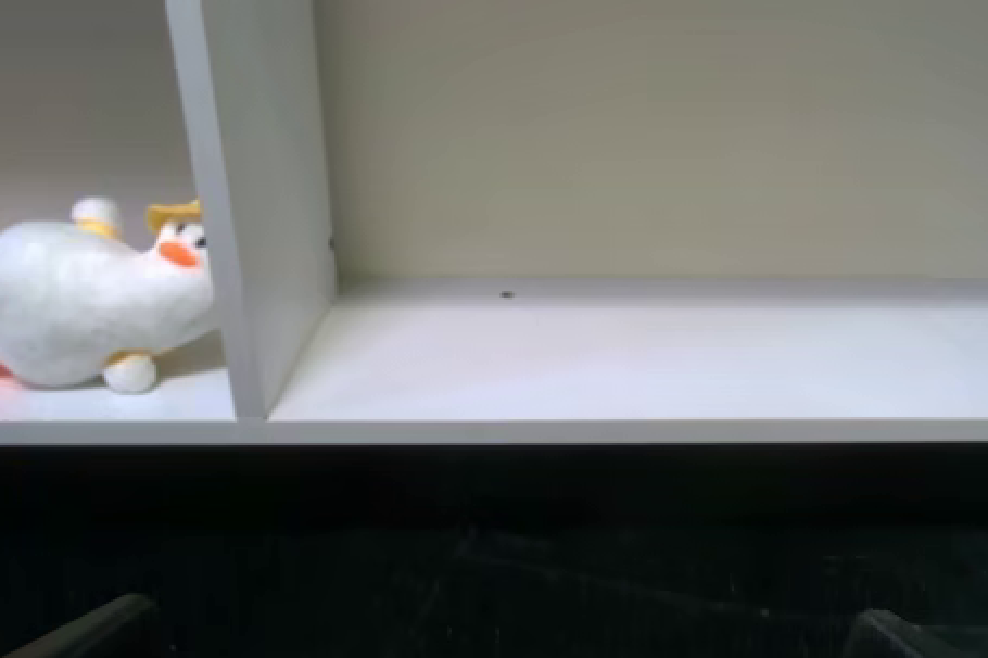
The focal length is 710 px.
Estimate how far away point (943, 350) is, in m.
0.39
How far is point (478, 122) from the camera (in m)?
0.44
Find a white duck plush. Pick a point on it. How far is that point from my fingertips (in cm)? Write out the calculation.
Where the fingertips would meet: pixel (506, 616), depth ≈ 9.9 cm
White duck plush: pixel (85, 305), depth ≈ 31.3 cm
Forward = object depth − fingertip depth = 31.3 − 9.9 = 21.4 cm
Right of the fingertips ≈ -18.6 cm
Down from the fingertips ≈ -7.2 cm
Total distance = √(forward² + right² + down²) = √(21.4² + (-18.6)² + (-7.2)²) = 29.3 cm
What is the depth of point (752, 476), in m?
0.44
